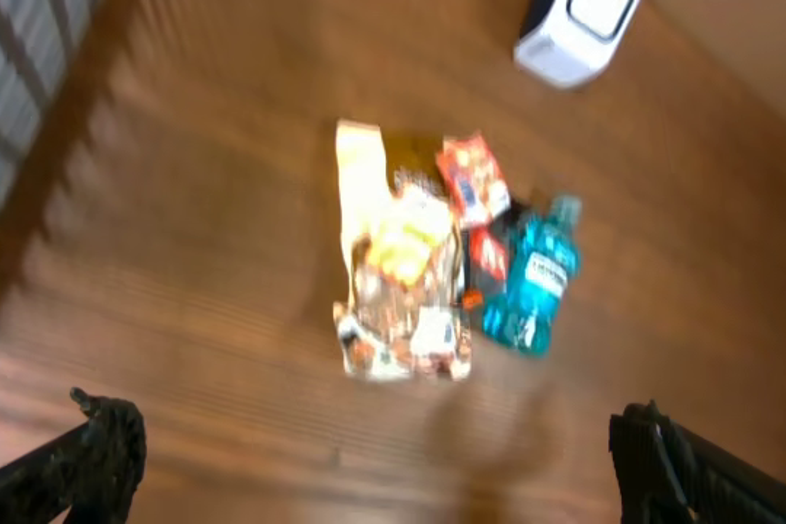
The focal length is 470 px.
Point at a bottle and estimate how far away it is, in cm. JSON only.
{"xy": [520, 312], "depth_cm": 47.6}
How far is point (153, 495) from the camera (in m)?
0.367
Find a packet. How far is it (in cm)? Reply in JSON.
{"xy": [403, 334], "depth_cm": 42.5}
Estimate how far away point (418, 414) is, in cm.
46.6
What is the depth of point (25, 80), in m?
0.233
